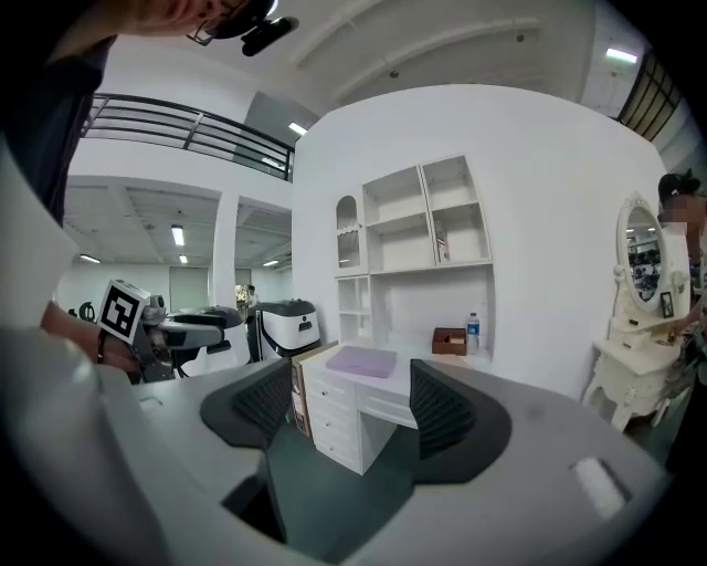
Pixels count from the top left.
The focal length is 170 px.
Calculate the distance from pixel (x=253, y=212) to pixel (x=248, y=222).
(A) 2.53 metres
(B) 0.52 metres
(C) 1.15 metres

(B)

Give me the direct distance from pixel (x=260, y=155) to pixel (x=366, y=335).
(A) 5.98 metres
(B) 2.96 metres

(B)

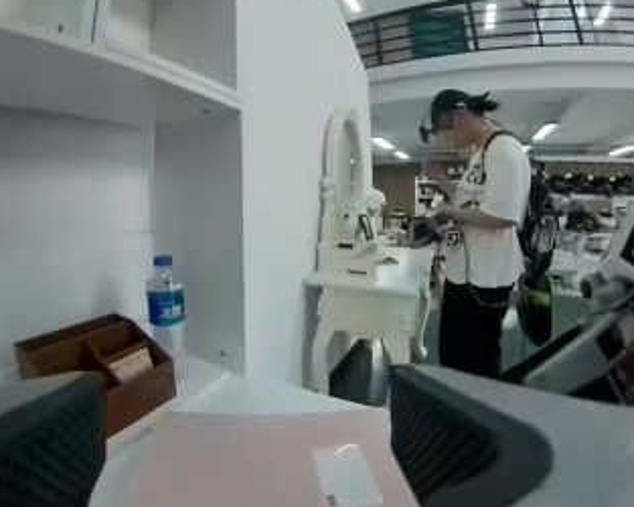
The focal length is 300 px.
Calculate the distance from pixel (x=345, y=392) to pixel (x=124, y=163).
(A) 1.67 metres
(B) 3.14 metres
(C) 0.89 metres

(A)

Give me the direct distance from pixel (x=39, y=116) to pixel (x=191, y=384).
(A) 0.29 metres
(B) 1.04 metres
(C) 0.16 metres
(D) 0.55 metres

(D)

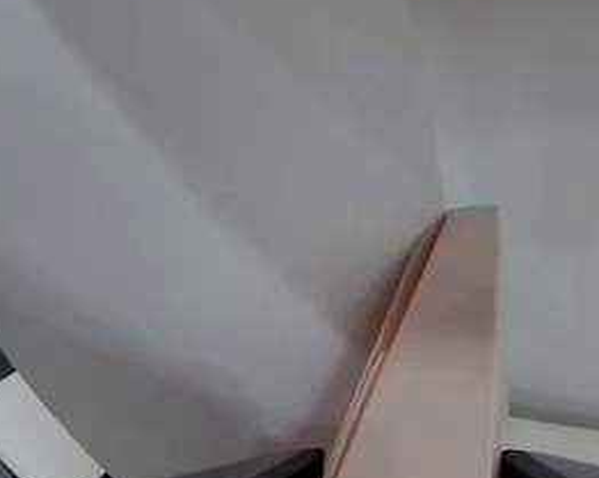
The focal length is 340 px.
Calculate the distance from pixel (x=417, y=188) to pixel (x=586, y=339).
(A) 0.12 metres
(B) 0.24 metres
(C) 0.17 metres
(D) 0.34 metres

(B)

Give me the direct distance from pixel (x=458, y=120) to pixel (x=341, y=58).
(A) 0.04 metres
(B) 0.08 metres
(C) 0.02 metres
(D) 0.16 metres

(D)

